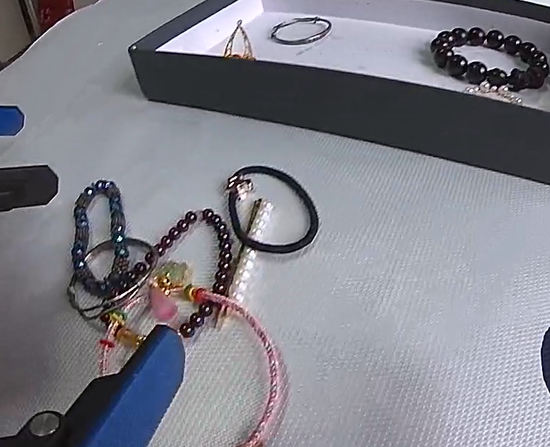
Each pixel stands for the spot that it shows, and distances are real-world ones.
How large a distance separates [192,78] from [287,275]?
14.9 cm

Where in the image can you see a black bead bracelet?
(490, 57)

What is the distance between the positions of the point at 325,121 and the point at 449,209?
85mm

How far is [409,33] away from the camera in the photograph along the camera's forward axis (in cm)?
32.1

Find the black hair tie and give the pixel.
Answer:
(275, 210)

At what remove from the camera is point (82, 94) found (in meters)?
0.334

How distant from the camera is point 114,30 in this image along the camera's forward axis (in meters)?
0.438

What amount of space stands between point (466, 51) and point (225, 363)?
0.272m

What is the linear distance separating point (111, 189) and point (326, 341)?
144mm

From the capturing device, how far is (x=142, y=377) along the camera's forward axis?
0.308ft

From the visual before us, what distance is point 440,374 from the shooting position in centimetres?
14.0

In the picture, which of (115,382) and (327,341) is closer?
(115,382)

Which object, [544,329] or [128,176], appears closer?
[544,329]

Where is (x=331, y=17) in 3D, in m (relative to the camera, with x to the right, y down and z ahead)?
(0.044, -0.179, 0.359)

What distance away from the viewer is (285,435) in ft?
0.444

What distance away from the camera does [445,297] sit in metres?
0.161

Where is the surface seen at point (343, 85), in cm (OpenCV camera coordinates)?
(3.3, -6.9, 21.3)

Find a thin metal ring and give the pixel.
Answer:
(298, 29)

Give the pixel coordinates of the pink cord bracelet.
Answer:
(255, 383)

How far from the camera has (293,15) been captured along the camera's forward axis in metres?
0.373

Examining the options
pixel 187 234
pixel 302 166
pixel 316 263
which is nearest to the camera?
pixel 316 263
